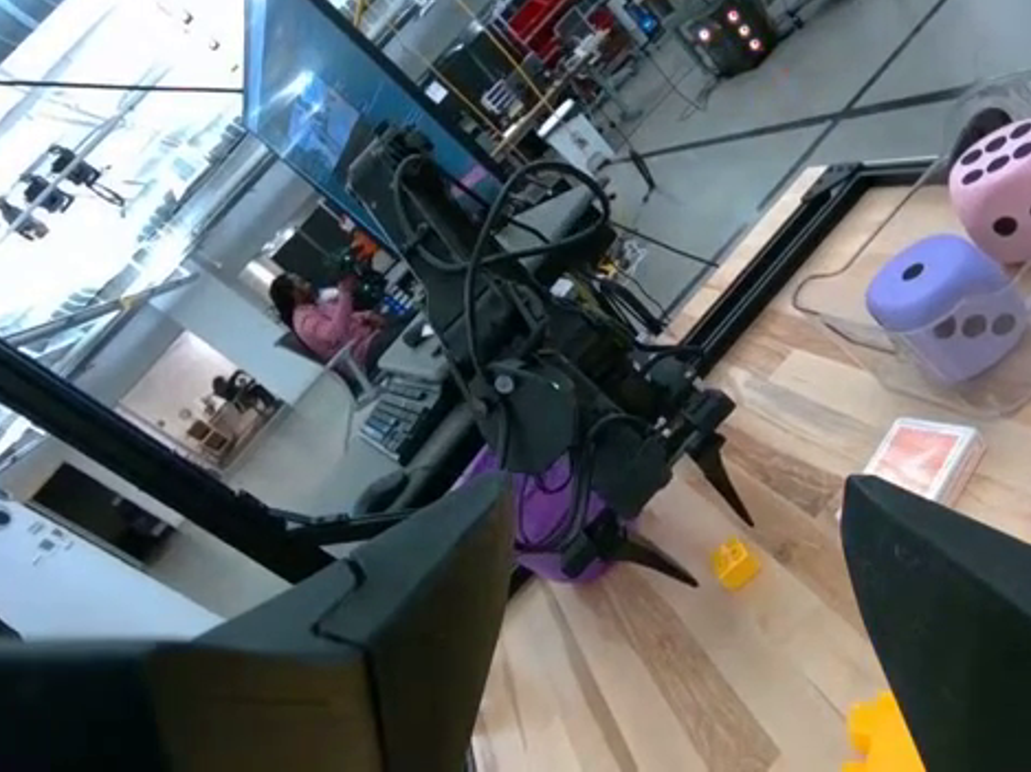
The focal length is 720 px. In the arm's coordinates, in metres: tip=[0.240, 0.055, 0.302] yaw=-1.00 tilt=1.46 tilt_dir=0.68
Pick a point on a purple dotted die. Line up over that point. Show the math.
Purple dotted die: pixel (944, 295)
Where the gripper would land: below the picture
Error right in the picture ≈ 0.068 m
Error up in the picture ≈ 0.367 m
Picture right, in the arm's axes = (cos(yaw), sin(yaw)) = (cos(-1.00), sin(-1.00)) = (0.540, -0.841)
Picture up, in the arm's axes = (-sin(yaw), cos(yaw)) = (0.841, 0.540)
Move = error right × picture right + error up × picture up = 0.068 × (0.540, -0.841) + 0.367 × (0.841, 0.540) = (0.345, 0.141) m
New position = tip + move = (0.240, 0.055) + (0.345, 0.141) = (0.585, 0.196) m
Distance to move = √(0.345² + 0.141²) = 0.373 m
Lined up before moving (within 0.02 m)? 0.373 ≥ 0.02, so no
